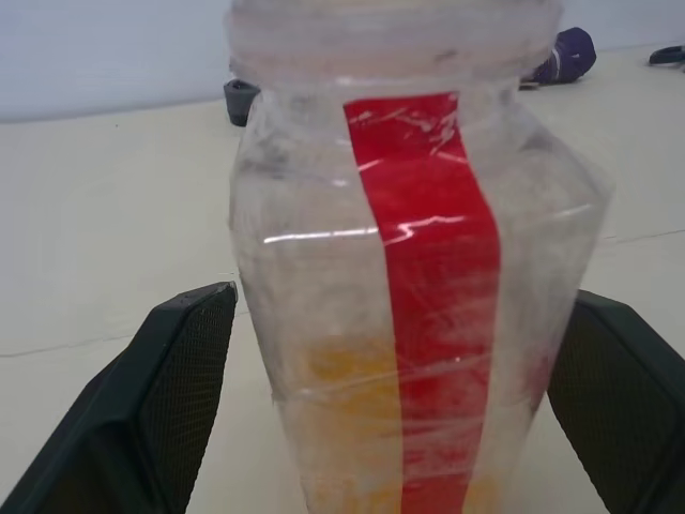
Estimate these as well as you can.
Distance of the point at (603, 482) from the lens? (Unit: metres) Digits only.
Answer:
0.072
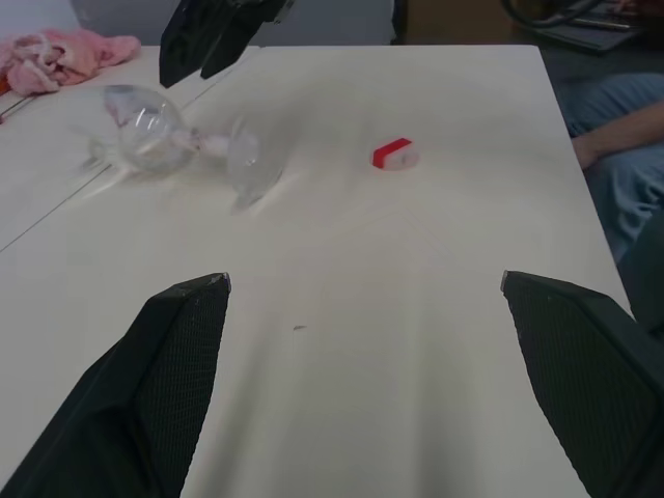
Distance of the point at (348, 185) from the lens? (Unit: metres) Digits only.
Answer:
0.317
